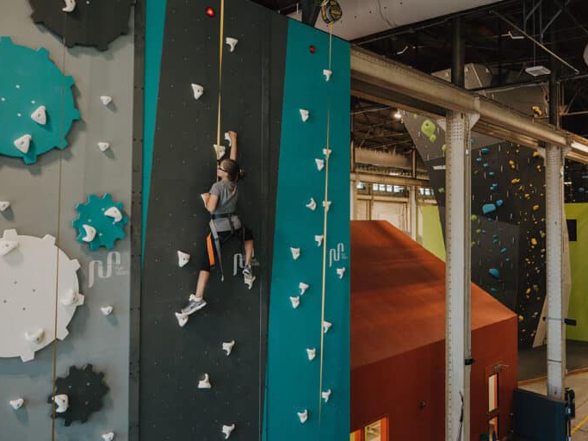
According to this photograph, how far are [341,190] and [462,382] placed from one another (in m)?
2.94

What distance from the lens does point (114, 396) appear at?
2.69 metres

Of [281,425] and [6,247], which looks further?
[281,425]

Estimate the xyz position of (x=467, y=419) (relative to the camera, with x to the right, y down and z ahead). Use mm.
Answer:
(1957, 2244, 5439)

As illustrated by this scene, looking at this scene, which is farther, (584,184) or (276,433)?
(584,184)

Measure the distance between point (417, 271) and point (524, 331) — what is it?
6.19 meters

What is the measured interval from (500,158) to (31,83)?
973 centimetres

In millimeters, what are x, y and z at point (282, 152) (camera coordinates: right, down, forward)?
(-81, -501, 3554)

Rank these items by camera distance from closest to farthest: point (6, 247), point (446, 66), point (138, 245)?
1. point (6, 247)
2. point (138, 245)
3. point (446, 66)

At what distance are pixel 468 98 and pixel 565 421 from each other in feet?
16.4

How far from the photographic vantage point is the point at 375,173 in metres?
19.9

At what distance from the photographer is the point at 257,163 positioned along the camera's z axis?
3.38 m

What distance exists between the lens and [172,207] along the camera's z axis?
2922 millimetres

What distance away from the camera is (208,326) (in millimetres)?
3095

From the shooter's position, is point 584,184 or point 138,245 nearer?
point 138,245

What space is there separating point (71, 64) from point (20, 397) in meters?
1.68

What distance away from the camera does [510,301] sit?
35.4 ft

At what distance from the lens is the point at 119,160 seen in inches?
107

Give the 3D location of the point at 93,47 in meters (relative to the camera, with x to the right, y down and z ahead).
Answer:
(-1.07, -0.92, 2.62)

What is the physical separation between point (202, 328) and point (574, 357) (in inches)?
480

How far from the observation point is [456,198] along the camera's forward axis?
5.60 m

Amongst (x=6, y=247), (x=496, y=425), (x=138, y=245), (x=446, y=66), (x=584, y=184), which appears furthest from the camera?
(x=584, y=184)

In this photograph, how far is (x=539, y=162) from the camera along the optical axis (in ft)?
35.2
